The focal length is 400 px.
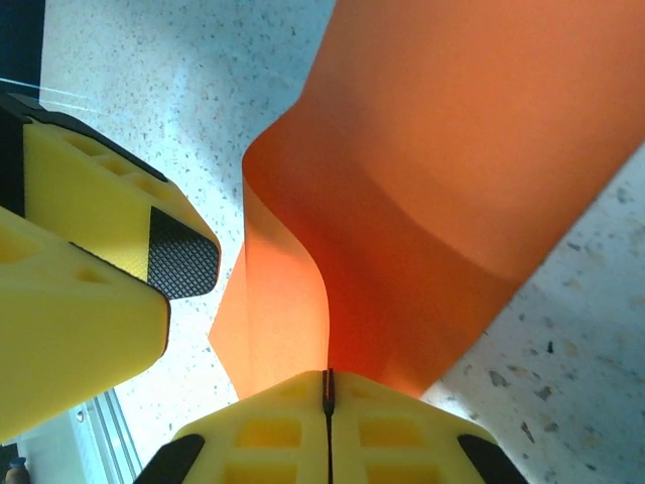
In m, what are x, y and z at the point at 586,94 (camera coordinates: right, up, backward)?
(0.051, 0.030, -0.076)

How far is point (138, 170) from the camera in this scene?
12.0 centimetres

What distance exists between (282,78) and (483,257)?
0.099 m

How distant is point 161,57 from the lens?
225 millimetres

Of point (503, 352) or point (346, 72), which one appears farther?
point (346, 72)

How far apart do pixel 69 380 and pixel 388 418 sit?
55mm

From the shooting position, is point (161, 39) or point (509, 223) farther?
point (161, 39)

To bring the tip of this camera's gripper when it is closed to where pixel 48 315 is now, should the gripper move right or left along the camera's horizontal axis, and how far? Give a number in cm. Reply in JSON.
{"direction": "left", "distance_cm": 4.4}

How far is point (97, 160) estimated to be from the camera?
11.1 centimetres

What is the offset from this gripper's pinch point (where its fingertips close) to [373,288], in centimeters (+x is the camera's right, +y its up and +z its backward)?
(1.3, 2.2, -2.2)

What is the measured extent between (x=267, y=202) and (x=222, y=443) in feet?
0.327

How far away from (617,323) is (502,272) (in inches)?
0.90

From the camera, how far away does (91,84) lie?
0.334 m

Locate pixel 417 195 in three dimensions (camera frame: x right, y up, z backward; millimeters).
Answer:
(25, 13, -104)

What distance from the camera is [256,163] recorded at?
5.93 inches

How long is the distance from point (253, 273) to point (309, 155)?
0.053 meters

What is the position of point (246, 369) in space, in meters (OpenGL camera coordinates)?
(-0.033, -0.052, -0.167)

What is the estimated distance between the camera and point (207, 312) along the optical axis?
0.630ft

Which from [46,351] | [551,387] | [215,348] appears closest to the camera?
[46,351]

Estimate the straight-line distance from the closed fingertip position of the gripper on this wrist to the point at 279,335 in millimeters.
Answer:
56

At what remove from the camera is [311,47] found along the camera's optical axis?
134 millimetres

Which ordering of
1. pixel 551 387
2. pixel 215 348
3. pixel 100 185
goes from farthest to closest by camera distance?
1. pixel 215 348
2. pixel 100 185
3. pixel 551 387

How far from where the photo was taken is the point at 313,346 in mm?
131

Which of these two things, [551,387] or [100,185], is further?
[100,185]

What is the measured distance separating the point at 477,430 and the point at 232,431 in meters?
0.040

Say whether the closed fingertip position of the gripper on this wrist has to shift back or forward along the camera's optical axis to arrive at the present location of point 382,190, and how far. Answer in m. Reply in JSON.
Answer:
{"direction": "forward", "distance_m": 0.019}

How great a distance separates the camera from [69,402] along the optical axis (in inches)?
2.66
